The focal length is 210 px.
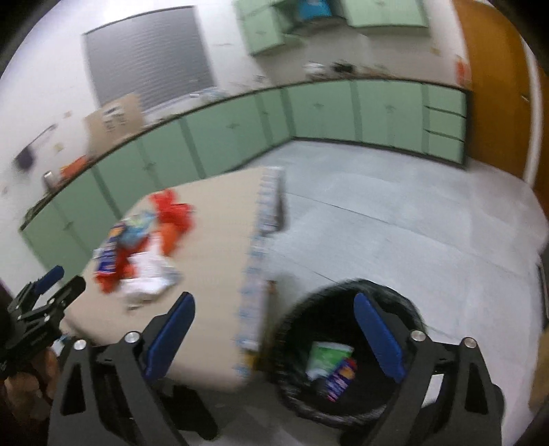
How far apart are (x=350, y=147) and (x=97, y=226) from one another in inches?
102.40

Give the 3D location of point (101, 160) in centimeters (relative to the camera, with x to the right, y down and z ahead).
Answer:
(-136.1, -57.3, 115.9)

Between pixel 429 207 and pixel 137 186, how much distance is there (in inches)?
86.62

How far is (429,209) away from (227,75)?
268.9cm

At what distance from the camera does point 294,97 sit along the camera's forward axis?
7.127 ft

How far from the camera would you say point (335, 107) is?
1.918 meters

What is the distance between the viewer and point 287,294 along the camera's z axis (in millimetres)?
857

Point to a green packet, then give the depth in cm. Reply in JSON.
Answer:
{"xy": [326, 357], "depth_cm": 53.7}

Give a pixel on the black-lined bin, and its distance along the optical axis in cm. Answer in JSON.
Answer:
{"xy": [343, 353], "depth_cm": 53.3}

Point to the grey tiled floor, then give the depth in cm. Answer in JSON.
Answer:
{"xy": [394, 219], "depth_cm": 106.8}

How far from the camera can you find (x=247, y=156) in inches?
87.01

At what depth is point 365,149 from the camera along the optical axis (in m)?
1.947

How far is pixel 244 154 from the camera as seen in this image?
2.169m

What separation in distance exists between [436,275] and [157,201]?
1064 millimetres

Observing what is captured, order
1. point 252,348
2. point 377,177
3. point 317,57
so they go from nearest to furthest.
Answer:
point 252,348, point 377,177, point 317,57

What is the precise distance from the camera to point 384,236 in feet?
3.256

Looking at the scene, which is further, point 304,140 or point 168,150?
point 304,140

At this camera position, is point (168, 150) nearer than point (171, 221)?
No

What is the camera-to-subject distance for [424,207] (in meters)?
1.083

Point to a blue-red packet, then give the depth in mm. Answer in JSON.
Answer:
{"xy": [339, 377], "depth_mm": 480}

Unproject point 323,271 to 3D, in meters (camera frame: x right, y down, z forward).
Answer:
(0.218, 0.170, 0.915)
